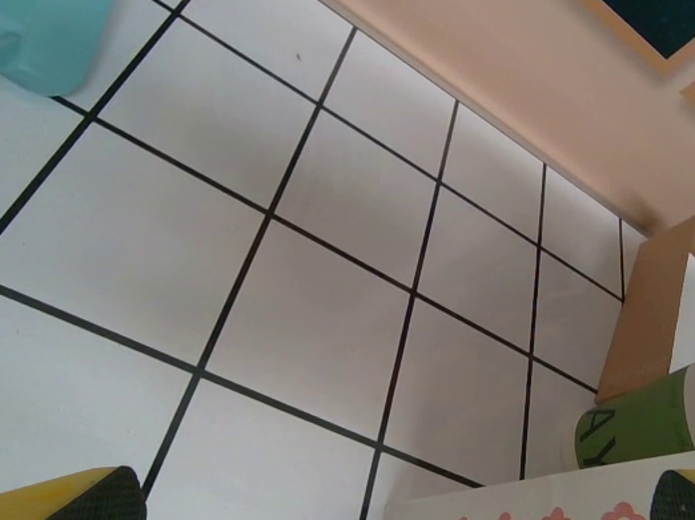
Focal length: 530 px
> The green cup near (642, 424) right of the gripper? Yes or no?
yes
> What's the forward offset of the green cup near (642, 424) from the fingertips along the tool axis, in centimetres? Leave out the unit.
16.4
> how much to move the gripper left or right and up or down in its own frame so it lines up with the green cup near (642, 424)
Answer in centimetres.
right by 13.9 / down by 12.0
